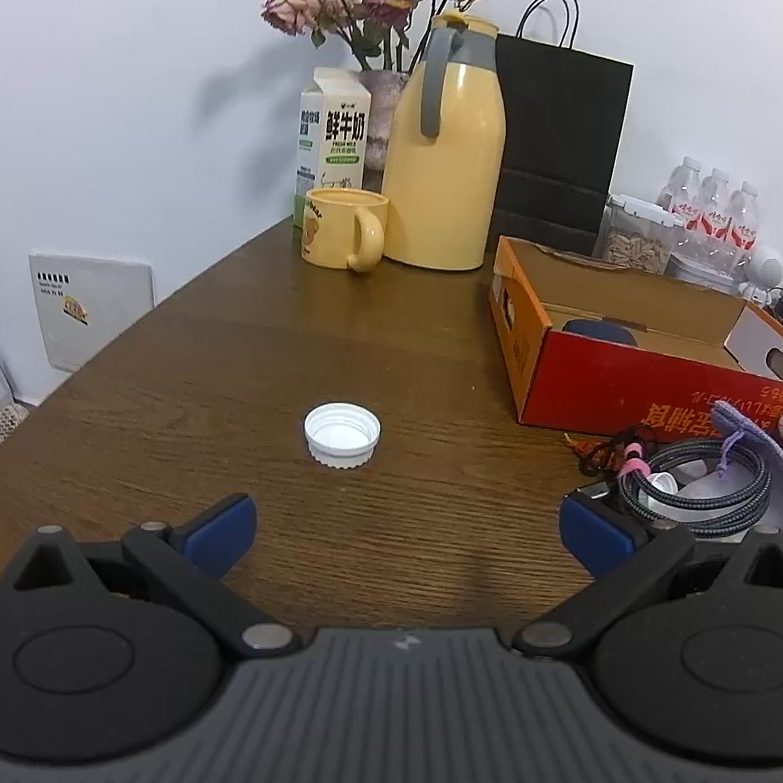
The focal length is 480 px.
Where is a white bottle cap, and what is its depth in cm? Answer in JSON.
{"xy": [342, 432], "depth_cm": 25.5}
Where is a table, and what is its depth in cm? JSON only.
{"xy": [259, 362], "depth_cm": 33.2}
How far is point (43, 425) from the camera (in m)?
0.237
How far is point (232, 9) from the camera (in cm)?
60.2
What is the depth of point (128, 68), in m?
0.658
